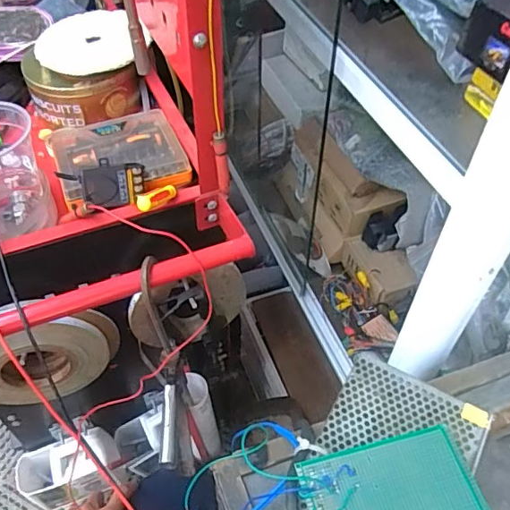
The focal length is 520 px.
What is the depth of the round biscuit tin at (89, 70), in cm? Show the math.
Endpoints: (23, 78), (134, 56)
True size ≈ 15.4 cm
Size in the image = √((134 − 23)² + (78 − 56)²) = 113 px
Depth = focal length × true size / size in the image = 520 × 15.4 / 113 = 70.9 cm
